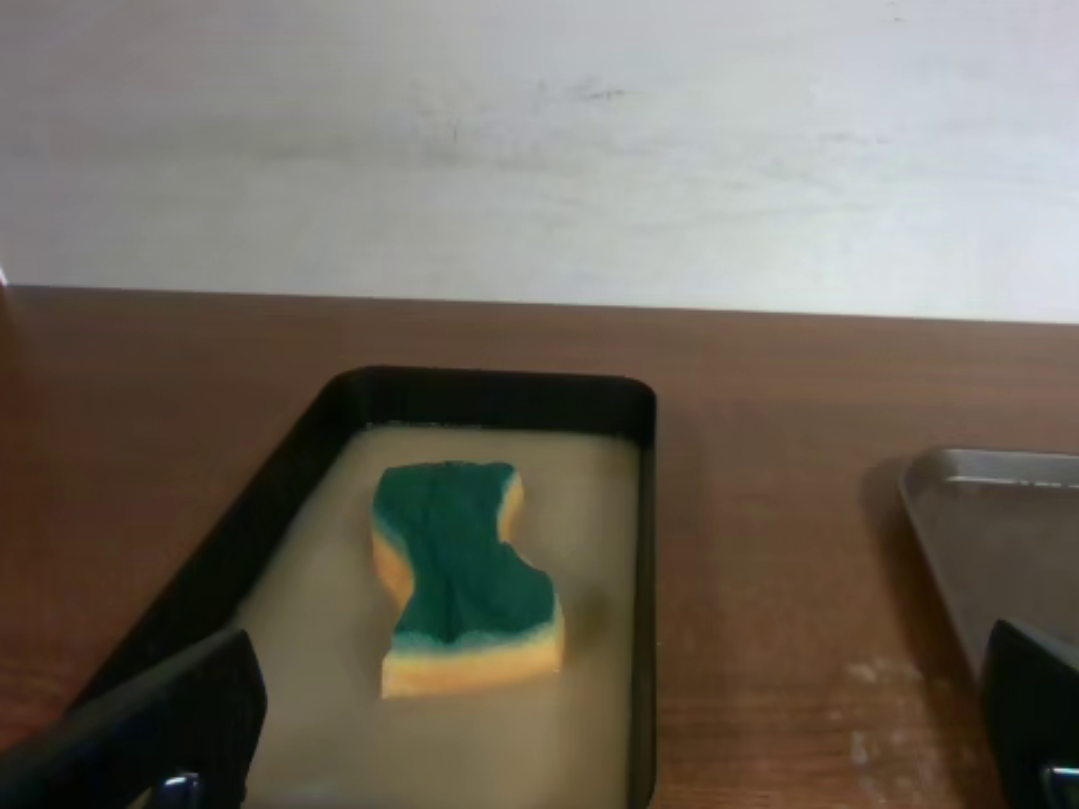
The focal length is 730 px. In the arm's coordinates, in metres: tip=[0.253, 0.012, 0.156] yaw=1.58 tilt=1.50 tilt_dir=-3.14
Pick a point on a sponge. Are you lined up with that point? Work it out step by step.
Sponge: pixel (477, 639)
Going straight down, the gripper lands: below the image
Offset right in the image: about -0.051 m
Offset up in the image: about 0.125 m
Image right, in the arm's axes = (cos(yaw), sin(yaw)) = (cos(1.58), sin(1.58)) = (-0.009, 1.000)
Image up, in the arm's axes = (-sin(yaw), cos(yaw)) = (-1.000, -0.009)
Move = offset right * image right + offset up * image up = -0.051 * (-0.009, 1.000) + 0.125 * (-1.000, -0.009) = (-0.125, -0.052) m
Goal = tip + move = (0.253, 0.012) + (-0.125, -0.052) = (0.128, -0.040) m
Length of the move = sqrt((-0.125)^2 + (-0.052)^2) = 0.135 m
Lined up (within 0.02 m)? 0.135 >= 0.02, so no
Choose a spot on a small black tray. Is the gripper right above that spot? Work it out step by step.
Small black tray: pixel (502, 401)
Going straight down, the gripper lands: below the image
Offset right in the image: about -0.070 m
Offset up in the image: about 0.315 m
Image right, in the arm's axes = (cos(yaw), sin(yaw)) = (cos(1.58), sin(1.58)) = (-0.009, 1.000)
Image up, in the arm's axes = (-sin(yaw), cos(yaw)) = (-1.000, -0.009)
Move = offset right * image right + offset up * image up = -0.070 * (-0.009, 1.000) + 0.315 * (-1.000, -0.009) = (-0.314, -0.073) m
Goal = tip + move = (0.253, 0.012) + (-0.314, -0.073) = (-0.061, -0.061) m
Length of the move = sqrt((-0.314)^2 + (-0.073)^2) = 0.322 m
Lined up (within 0.02 m)? 0.322 >= 0.02, so no
